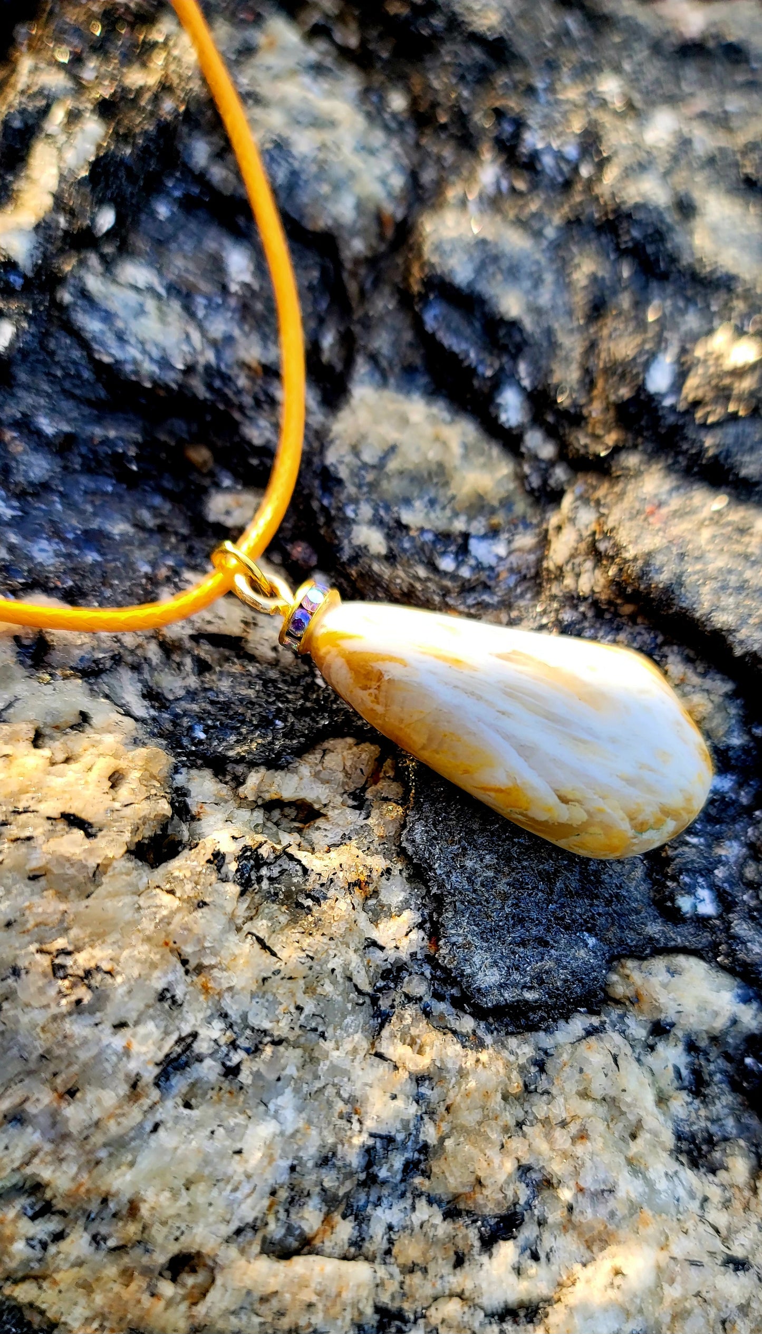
In reality, the pendant at x=515, y=718 is 0.015m wide.
Lengthwise, the pendant at x=515, y=718 comes in at around 0.043m.
